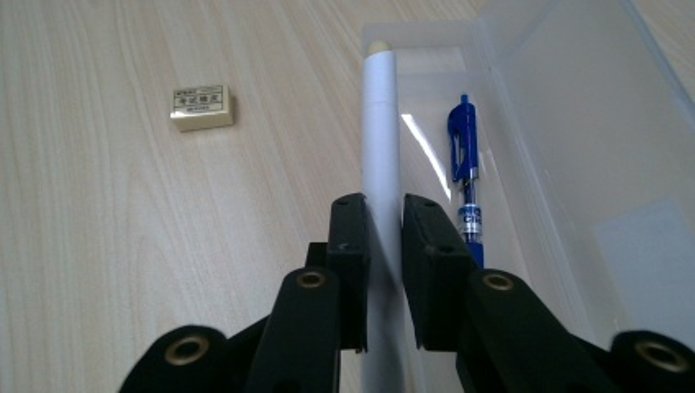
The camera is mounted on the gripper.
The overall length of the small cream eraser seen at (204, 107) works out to 33 mm.
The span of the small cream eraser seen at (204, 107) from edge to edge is 23 mm.
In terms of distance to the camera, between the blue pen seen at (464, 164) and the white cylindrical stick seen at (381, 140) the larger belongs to the blue pen.
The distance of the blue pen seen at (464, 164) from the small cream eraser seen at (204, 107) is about 148 mm.
